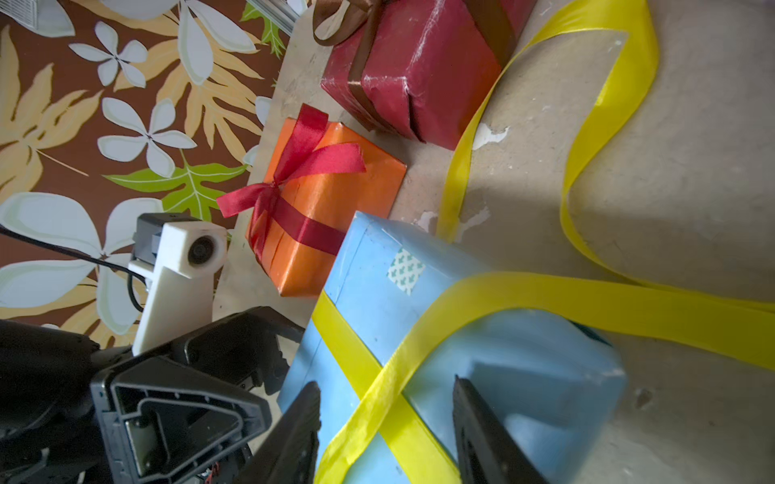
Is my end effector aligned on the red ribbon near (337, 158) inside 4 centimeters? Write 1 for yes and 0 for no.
0
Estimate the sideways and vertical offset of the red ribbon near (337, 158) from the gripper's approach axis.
Left by 3.7 centimeters, then up by 4.9 centimeters
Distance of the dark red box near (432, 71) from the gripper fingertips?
Around 16.5 centimeters
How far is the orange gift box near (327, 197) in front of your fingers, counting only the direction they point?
Around 13.9 centimeters
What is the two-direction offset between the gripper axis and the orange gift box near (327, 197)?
Left by 4.7 centimeters, then up by 2.3 centimeters
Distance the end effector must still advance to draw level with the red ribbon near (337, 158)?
Around 14.2 centimeters
